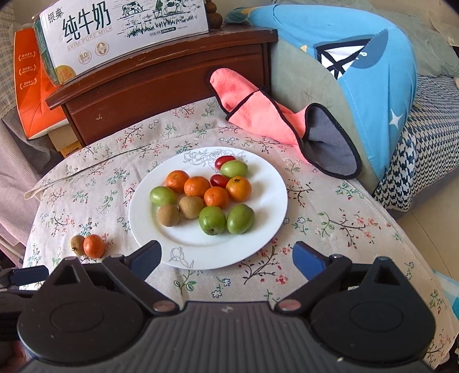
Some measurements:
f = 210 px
<question>0.04 m: is the tangerine at x=238, y=187 wider than that? Write 1 for yes and 0 for no.</question>
<answer>0</answer>
<question>Can you tell how far the white plate at x=187, y=248 is from the camera? Reply in plain English.</question>
<answer>I'd say 0.230 m.</answer>
